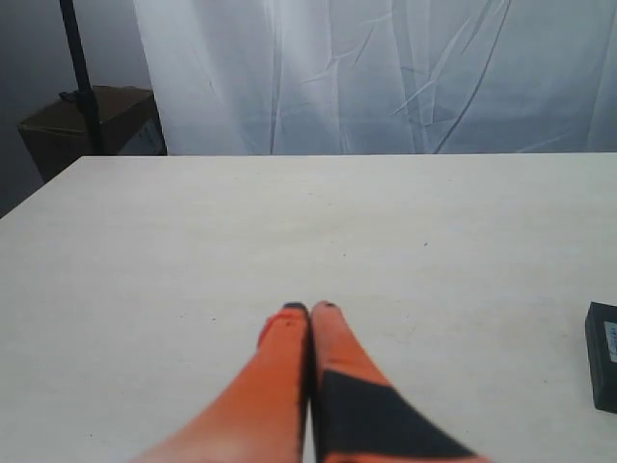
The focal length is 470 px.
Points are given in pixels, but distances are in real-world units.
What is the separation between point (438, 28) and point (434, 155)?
0.684ft

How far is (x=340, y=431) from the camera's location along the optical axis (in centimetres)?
6.6

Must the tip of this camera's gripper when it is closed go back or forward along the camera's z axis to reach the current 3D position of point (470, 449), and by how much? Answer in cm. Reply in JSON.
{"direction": "forward", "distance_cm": 17.4}

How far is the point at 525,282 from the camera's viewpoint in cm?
43.2

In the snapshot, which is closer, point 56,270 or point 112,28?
point 56,270

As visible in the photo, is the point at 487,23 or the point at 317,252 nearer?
the point at 317,252

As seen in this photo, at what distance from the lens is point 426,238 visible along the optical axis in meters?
0.502

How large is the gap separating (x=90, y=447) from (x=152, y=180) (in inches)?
16.07

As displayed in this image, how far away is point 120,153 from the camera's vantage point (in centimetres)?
91.5

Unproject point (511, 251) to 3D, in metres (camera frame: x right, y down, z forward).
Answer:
(0.203, 0.041, 0.474)

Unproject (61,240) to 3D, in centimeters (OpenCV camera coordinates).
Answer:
(-27.2, 3.4, 53.0)

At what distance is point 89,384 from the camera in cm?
35.1

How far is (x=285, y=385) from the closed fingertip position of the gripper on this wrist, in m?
0.041

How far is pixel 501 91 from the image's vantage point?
2.554 feet

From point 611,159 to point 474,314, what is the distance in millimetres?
410

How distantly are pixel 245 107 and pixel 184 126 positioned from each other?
117 millimetres

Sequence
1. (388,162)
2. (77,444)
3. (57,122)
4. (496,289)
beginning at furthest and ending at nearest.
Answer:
1. (57,122)
2. (388,162)
3. (496,289)
4. (77,444)

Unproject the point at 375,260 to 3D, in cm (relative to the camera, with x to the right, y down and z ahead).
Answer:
(6.8, 5.0, 47.0)

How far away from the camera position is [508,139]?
81.6cm

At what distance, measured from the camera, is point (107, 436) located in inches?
12.30

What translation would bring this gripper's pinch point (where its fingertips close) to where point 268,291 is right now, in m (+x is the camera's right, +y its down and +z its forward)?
(-0.037, 0.043, 0.316)

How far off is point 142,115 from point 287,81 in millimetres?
343

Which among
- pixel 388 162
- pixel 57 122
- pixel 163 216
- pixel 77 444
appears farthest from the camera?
pixel 57 122

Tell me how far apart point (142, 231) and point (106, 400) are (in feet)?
0.776

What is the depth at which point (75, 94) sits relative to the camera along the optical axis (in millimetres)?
823

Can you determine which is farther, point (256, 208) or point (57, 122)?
point (57, 122)

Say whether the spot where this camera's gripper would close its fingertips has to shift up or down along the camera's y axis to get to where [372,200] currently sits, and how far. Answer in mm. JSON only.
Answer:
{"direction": "up", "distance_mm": 44}
